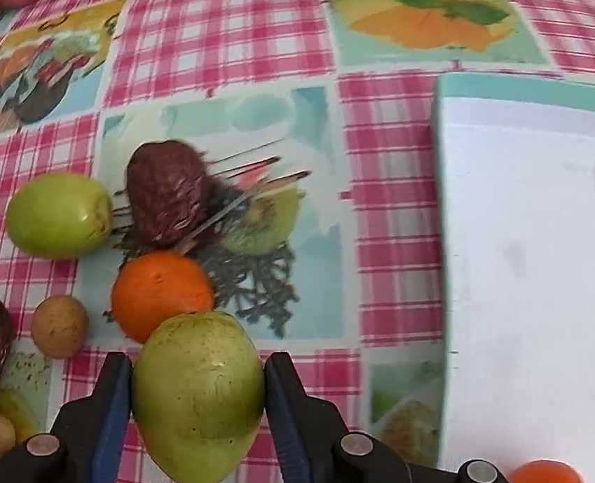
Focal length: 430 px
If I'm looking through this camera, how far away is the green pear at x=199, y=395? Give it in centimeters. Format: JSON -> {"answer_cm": 10.0}
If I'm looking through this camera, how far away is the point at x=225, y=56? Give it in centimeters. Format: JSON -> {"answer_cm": 20.8}
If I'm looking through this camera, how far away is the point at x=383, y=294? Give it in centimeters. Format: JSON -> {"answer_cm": 15.9}
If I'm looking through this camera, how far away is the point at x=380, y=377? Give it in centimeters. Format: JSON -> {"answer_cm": 14.7}
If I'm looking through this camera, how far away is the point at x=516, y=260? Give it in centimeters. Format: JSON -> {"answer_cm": 15.4}
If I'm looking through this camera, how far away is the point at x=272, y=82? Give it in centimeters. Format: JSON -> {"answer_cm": 19.7}
